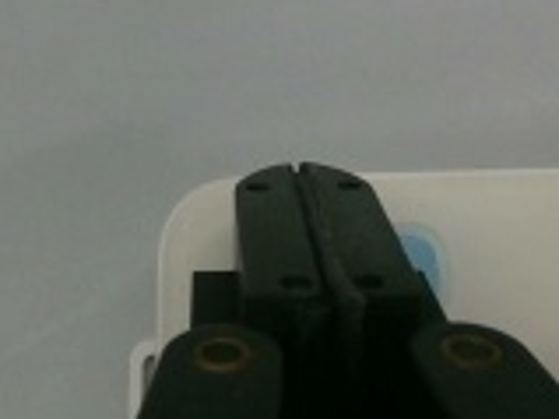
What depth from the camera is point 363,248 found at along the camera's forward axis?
3.36 inches

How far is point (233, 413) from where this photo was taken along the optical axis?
0.210 ft

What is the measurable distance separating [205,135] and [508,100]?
59 millimetres

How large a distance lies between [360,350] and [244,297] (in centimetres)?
1.3

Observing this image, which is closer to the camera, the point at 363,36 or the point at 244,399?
the point at 244,399

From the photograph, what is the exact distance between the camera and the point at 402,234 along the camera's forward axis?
114 millimetres

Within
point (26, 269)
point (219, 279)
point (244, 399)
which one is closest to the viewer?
point (244, 399)

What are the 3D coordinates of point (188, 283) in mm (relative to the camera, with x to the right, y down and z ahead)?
(-11, 9, 94)

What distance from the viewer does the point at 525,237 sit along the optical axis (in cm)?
11.3

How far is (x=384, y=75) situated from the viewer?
150 millimetres

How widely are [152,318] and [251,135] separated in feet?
0.13

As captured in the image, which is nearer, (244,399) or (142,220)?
(244,399)

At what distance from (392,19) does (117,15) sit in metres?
0.06

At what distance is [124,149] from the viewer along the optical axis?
0.489ft

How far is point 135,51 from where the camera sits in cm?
15.2

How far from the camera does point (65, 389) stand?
14.2cm

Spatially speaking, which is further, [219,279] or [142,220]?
[142,220]

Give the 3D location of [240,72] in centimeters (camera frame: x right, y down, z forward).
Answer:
(-0.8, -2.7, 15.1)

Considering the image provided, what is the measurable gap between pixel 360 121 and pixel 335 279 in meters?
0.07

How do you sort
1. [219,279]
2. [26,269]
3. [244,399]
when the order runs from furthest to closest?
[26,269]
[219,279]
[244,399]

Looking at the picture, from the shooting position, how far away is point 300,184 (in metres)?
0.10

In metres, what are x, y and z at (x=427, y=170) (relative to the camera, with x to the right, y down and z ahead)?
(0.028, -0.007, 0.147)
